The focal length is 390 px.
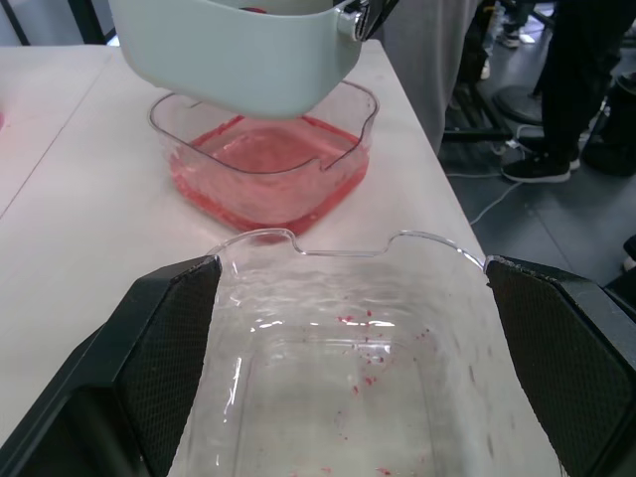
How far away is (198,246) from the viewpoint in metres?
0.312

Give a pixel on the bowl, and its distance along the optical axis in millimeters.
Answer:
[338,339], 262 millimeters

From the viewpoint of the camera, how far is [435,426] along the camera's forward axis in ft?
0.724

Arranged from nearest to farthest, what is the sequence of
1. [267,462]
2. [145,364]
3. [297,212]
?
[145,364], [267,462], [297,212]

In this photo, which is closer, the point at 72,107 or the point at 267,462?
the point at 267,462

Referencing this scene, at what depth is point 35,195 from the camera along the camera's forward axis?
0.359 meters

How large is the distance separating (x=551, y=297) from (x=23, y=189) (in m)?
0.439

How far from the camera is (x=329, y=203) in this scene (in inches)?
13.27

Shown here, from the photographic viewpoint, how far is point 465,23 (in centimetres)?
80.8

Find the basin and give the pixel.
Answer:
(359, 150)

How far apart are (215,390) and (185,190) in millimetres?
175

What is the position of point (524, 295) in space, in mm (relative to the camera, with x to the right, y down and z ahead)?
(45, 12, 85)

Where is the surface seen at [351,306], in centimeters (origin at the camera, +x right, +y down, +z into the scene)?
(2.3, 4.6, 27.7)

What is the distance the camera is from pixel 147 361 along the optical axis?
62 mm

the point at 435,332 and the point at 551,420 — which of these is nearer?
the point at 551,420

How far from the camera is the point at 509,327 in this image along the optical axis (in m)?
0.090

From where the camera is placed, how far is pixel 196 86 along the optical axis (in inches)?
9.78

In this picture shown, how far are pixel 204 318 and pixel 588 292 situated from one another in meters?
0.078

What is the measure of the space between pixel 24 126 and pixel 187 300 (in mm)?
488
